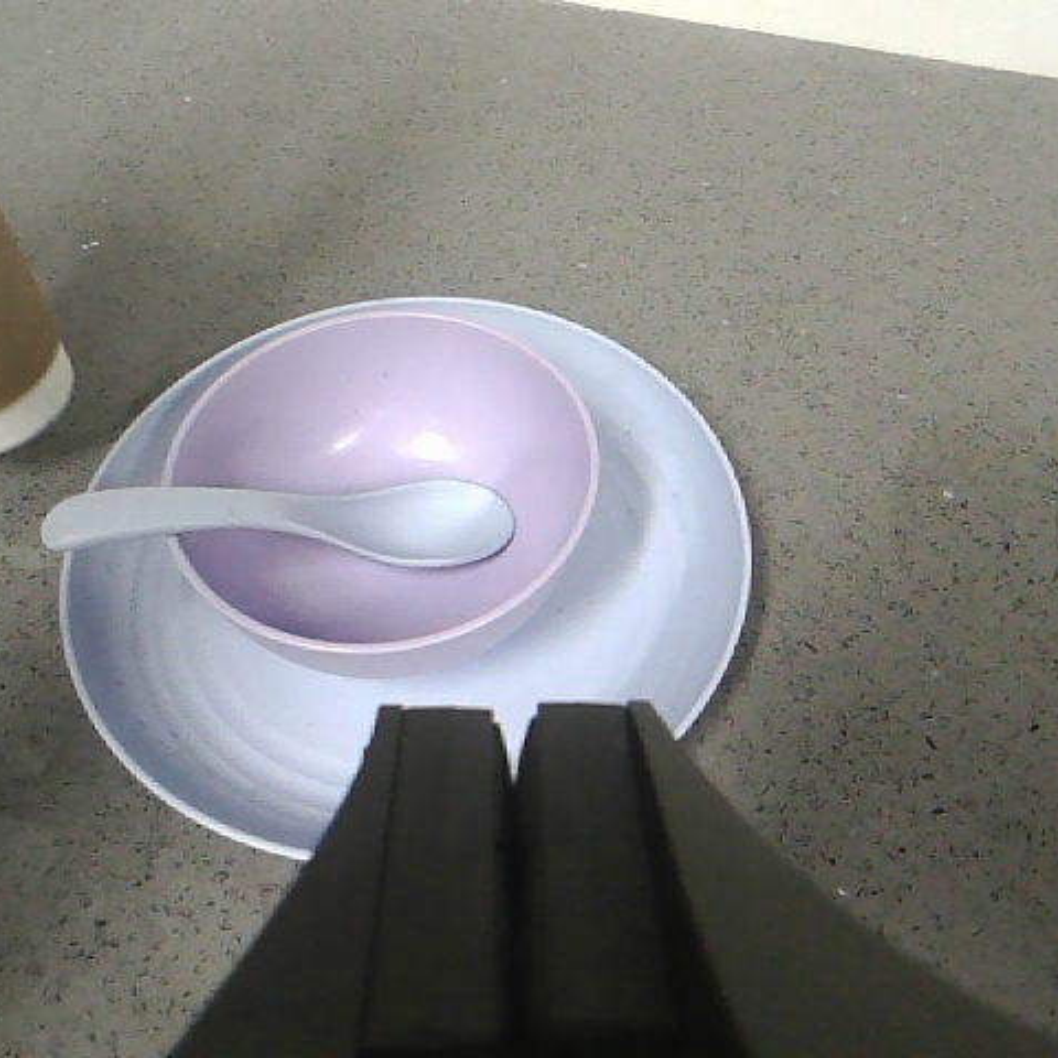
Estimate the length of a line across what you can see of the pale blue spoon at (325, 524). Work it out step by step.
True size ≈ 15.0 cm
Endpoints: (42, 524), (514, 524)
Apparent size = 514 − 42 = 472 px
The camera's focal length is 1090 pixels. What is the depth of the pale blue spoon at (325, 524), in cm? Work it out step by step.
Distance from the camera = focal length × true size / apparent size = 1090 × 15.0 / 472 = 34.6 cm
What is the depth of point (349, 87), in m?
0.578
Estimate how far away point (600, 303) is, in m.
0.470
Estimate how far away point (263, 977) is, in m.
0.073
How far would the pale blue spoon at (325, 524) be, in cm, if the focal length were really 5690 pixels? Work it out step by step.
Distance from the camera = focal length × true size / apparent size = 5690 × 15.0 / 472 = 180.8 cm
